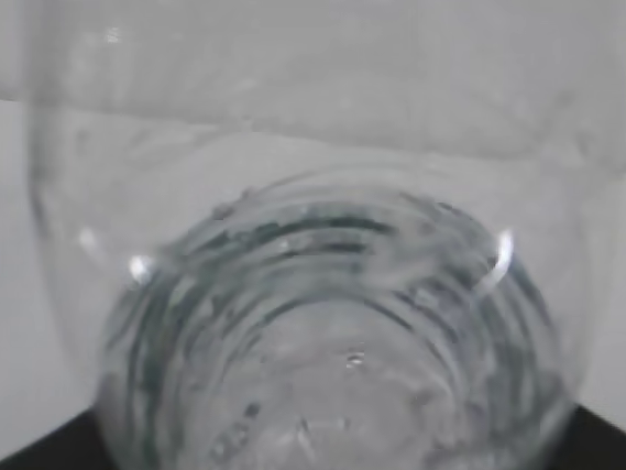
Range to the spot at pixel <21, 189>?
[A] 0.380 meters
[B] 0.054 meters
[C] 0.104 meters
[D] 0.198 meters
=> [A]
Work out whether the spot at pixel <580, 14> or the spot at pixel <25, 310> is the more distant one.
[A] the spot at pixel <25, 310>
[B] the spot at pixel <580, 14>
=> [B]
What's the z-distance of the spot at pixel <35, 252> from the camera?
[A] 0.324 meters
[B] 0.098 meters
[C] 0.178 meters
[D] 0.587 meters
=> [A]
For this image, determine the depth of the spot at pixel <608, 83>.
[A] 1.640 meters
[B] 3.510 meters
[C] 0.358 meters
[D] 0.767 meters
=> [C]
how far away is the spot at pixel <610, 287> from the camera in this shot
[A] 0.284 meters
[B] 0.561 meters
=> [A]
